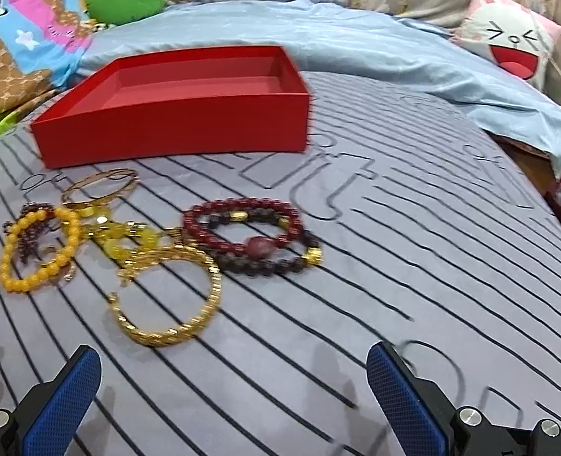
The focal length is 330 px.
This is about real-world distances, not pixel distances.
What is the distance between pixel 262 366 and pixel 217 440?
38 mm

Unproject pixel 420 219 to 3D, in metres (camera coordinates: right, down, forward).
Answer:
(0.096, -0.007, 0.214)

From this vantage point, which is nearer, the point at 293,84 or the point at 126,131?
the point at 126,131

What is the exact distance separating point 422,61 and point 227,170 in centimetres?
51.8

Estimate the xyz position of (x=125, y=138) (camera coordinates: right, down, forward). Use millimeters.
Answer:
(-122, -75, 241)

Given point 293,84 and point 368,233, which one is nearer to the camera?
point 368,233

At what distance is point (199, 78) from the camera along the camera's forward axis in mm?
428

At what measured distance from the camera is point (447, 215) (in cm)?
22.0

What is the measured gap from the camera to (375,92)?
41.6 centimetres

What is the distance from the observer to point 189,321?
149 millimetres

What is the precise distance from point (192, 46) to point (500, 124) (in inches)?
23.52

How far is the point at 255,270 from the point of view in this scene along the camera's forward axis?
17.5 centimetres

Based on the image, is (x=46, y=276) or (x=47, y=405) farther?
(x=46, y=276)

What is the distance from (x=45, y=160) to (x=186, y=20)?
748mm

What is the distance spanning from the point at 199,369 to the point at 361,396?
0.071 metres

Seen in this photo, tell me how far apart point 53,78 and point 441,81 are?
0.726m

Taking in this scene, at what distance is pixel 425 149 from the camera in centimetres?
29.4

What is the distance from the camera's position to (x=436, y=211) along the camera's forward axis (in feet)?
0.728

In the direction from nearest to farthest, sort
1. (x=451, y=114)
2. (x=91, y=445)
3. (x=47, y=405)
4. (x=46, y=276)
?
(x=47, y=405)
(x=91, y=445)
(x=46, y=276)
(x=451, y=114)

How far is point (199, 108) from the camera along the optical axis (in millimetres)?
232

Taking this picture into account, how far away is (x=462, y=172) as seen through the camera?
0.268m

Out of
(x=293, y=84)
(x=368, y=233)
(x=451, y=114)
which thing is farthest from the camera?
(x=451, y=114)

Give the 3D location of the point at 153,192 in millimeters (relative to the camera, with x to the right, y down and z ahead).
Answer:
(-89, -27, 223)
